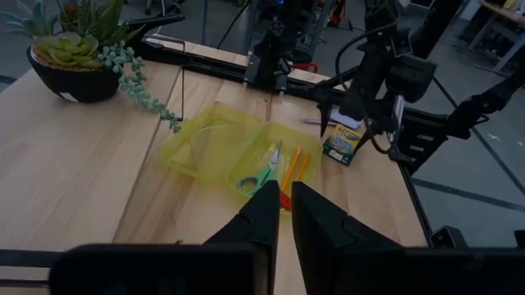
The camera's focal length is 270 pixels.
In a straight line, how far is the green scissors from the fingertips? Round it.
roughly 40 centimeters
